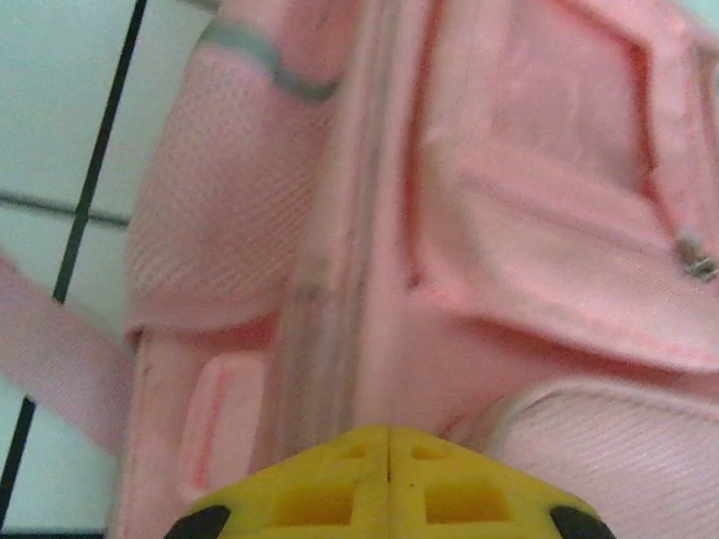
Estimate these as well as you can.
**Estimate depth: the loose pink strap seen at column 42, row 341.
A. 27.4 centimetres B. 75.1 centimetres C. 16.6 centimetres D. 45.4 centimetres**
C

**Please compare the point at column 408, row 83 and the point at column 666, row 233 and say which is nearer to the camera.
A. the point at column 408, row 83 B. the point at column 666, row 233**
A

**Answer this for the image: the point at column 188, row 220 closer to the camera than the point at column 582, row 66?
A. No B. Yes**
B

